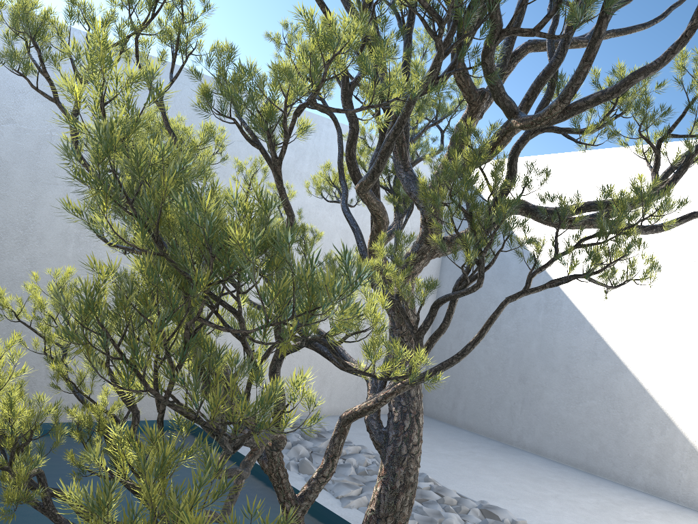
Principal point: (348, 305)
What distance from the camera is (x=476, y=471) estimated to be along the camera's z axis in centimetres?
460

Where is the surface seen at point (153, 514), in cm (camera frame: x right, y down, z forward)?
(-21, 23, 66)

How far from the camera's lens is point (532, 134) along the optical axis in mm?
1949

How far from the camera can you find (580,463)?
5122 mm

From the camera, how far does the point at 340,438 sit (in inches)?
80.7

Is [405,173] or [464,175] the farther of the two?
[405,173]

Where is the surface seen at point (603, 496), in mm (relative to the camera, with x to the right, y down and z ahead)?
(1869, 1398, 4426)

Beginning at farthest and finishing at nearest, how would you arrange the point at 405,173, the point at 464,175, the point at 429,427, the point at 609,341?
the point at 429,427 → the point at 609,341 → the point at 405,173 → the point at 464,175

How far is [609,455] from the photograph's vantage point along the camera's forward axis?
4935mm

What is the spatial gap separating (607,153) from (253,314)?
4.82 m

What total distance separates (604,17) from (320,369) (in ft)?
15.3

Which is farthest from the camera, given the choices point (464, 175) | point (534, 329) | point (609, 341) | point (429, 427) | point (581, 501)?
point (429, 427)

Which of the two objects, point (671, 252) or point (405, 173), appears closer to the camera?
point (405, 173)

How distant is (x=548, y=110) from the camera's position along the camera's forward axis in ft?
5.03

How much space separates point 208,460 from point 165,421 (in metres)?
4.44

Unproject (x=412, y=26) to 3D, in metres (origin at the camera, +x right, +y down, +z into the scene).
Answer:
(0.22, -0.98, 2.11)

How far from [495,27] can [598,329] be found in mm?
4196

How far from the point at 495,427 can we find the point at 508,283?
4.59 ft

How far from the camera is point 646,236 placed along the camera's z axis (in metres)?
4.86

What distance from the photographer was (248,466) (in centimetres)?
136

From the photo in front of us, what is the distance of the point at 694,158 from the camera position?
1.76 metres

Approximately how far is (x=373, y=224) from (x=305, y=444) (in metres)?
2.92

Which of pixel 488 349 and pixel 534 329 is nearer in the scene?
pixel 534 329
